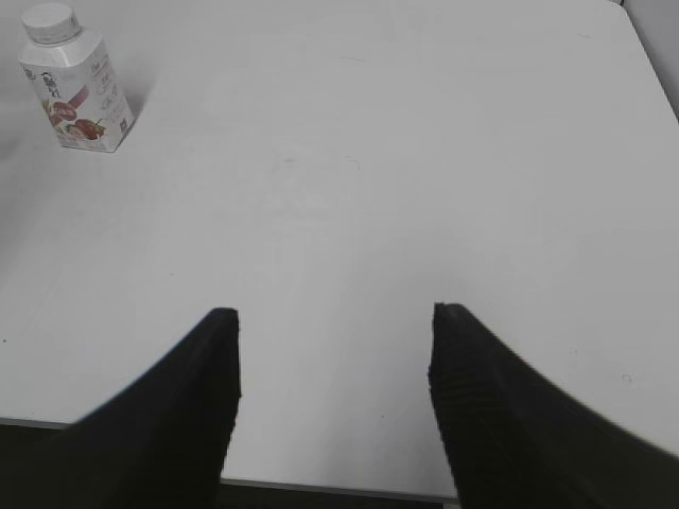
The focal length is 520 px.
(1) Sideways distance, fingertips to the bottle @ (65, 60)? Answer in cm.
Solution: About 19.5 cm left.
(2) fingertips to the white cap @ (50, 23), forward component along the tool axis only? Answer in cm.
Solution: Approx. 31.3 cm.
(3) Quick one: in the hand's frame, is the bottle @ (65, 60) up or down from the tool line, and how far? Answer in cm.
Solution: The up/down move of the end effector in its own frame that lines it up with the bottle @ (65, 60) is 3.0 cm up.
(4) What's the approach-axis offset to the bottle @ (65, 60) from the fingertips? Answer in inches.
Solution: Around 12.3 in to go.
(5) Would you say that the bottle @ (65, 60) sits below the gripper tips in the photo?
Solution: No.
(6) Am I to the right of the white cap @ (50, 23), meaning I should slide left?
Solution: Yes
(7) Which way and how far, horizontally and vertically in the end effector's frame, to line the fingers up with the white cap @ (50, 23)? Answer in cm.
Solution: It's 20.0 cm left and 5.5 cm up in the gripper's frame.
